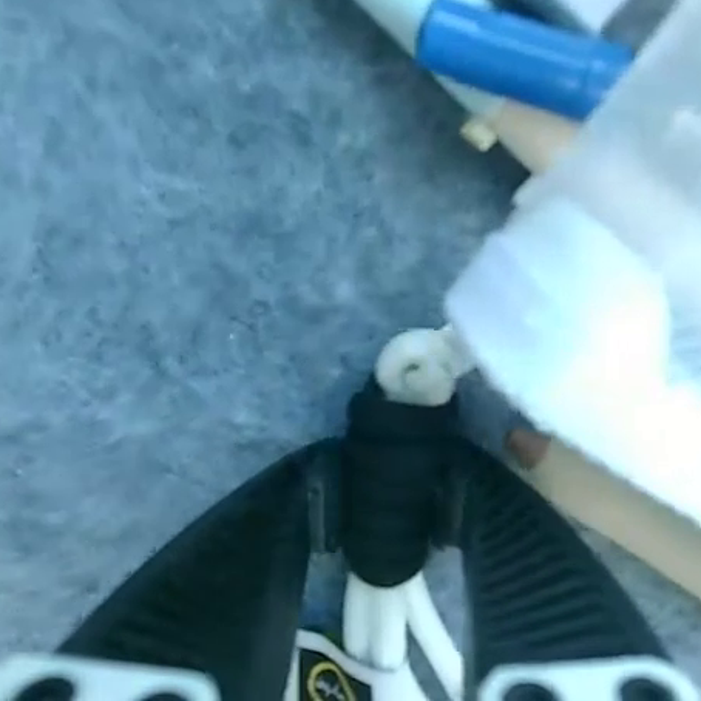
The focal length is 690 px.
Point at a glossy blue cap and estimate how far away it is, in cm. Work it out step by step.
Position in the image: (561, 71)
Edge pixels: (420, 26), (612, 86)
Apparent size = sqrt((612 - 420)^2 + (86 - 26)^2) = 201 px
Actual size ≈ 2.4 cm
Depth = focal length * actual size / apparent size = 690 * 2.4 / 201 = 8.2 cm
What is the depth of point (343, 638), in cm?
12.7
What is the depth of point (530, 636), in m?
0.08
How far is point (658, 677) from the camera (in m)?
0.08
